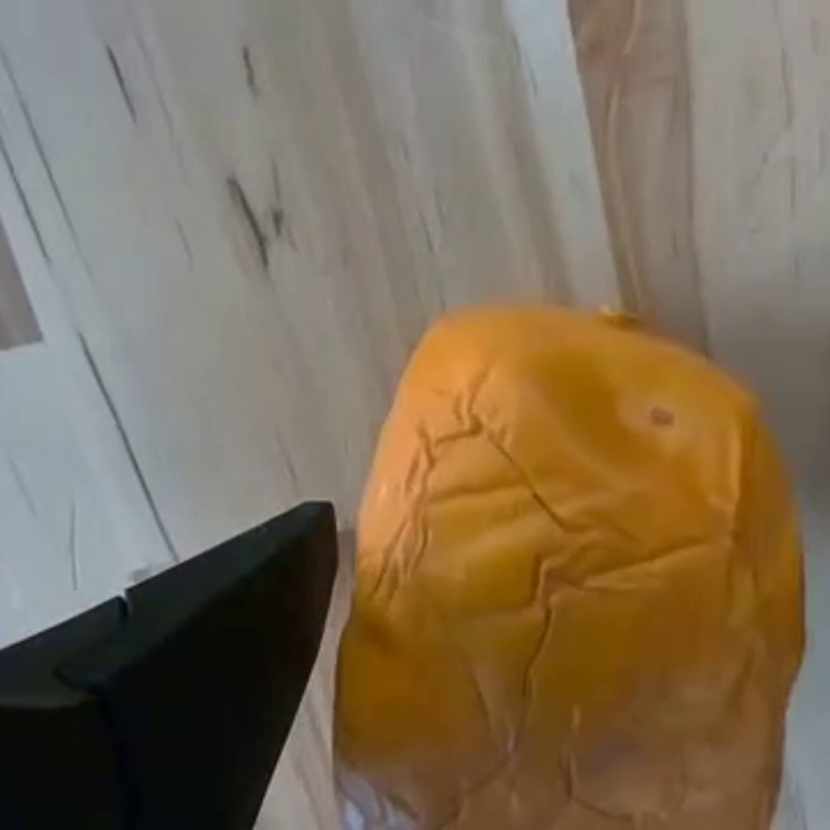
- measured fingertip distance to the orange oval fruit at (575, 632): 3.9 cm.
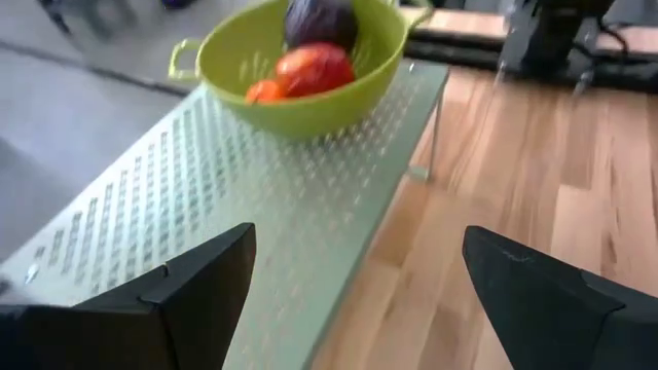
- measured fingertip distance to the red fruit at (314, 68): 15.3 cm.
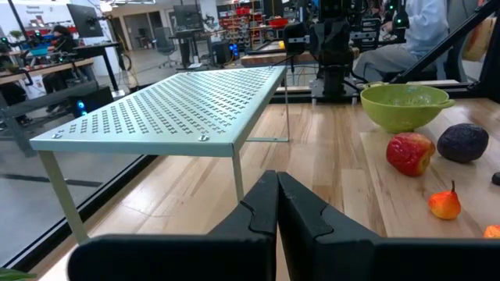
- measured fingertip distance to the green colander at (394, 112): 42.1 cm.
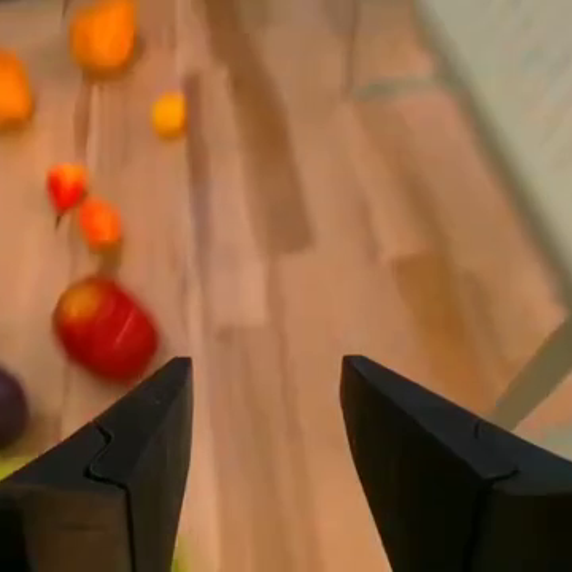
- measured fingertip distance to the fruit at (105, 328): 19.8 cm.
